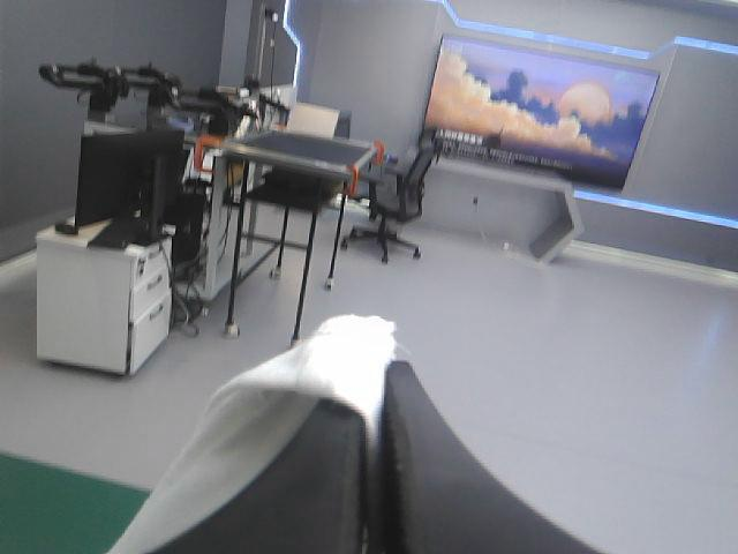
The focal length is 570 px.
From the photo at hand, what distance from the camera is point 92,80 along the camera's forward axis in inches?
102.43

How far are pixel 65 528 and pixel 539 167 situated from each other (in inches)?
185.49

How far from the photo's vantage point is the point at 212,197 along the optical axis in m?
2.63

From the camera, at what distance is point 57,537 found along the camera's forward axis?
2.540 ft

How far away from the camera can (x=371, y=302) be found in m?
3.43

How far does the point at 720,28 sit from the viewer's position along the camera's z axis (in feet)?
15.30

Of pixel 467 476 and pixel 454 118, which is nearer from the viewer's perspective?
pixel 467 476

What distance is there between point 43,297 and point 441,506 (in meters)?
2.44

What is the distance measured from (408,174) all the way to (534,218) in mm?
1566

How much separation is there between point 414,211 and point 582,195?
5.954 ft

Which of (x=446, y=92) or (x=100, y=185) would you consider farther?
(x=446, y=92)

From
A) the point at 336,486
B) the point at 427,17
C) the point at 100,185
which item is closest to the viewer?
the point at 336,486

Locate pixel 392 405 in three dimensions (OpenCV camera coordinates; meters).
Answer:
(0.004, 0.026, 0.097)

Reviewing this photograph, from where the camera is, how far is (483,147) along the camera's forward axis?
493.4 cm

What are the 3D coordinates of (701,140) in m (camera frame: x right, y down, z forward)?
(2.801, -0.921, 4.821)

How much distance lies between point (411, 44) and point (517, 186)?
59.07 inches

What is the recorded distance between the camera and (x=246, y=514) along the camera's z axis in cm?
6.6

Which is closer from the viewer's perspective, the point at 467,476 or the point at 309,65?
the point at 467,476

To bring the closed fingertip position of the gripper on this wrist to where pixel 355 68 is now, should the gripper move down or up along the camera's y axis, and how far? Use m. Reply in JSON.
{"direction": "up", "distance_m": 1.587}

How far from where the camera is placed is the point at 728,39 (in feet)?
15.34

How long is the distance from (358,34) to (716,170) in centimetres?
324.1

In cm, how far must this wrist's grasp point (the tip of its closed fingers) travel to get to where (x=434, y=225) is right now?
492.9

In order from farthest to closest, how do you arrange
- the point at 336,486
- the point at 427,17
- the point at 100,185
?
the point at 427,17 > the point at 100,185 > the point at 336,486

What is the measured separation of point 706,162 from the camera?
485.6 cm

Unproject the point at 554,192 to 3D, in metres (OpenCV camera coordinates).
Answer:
(1.600, -0.497, 4.899)

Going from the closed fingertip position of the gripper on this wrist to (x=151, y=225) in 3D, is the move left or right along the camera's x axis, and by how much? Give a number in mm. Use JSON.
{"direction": "left", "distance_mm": 858}

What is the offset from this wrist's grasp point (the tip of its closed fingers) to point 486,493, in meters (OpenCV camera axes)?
(0.014, -0.002, -0.050)
